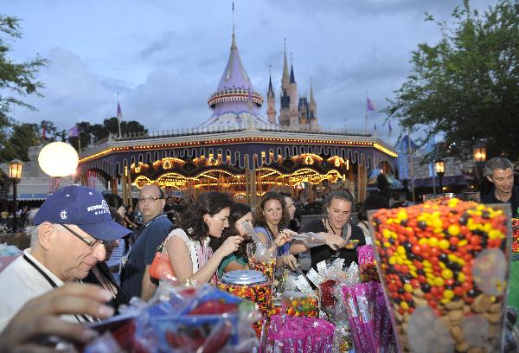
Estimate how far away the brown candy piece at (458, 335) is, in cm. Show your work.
Edges: (454, 325), (460, 343)
Real size ≈ 5.1 cm
Apparent size = √((460 − 454)² + (343 − 325)²) = 19 px
Focal length ≈ 390 px
Depth = focal length × real size ÷ apparent size = 390 × 5.1 ÷ 19 = 104.7 cm
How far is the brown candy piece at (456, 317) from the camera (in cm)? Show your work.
Edges: (446, 316), (464, 316)
Real size ≈ 4.7 cm
Apparent size = 464 − 446 = 18 px
Depth = focal length × real size ÷ apparent size = 390 × 4.7 ÷ 18 = 101.8 cm
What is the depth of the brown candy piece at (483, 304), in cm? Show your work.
Edges: (472, 303), (492, 303)
Real size ≈ 5.5 cm
Apparent size = 492 − 472 = 20 px
Depth = focal length × real size ÷ apparent size = 390 × 5.5 ÷ 20 = 107.2 cm
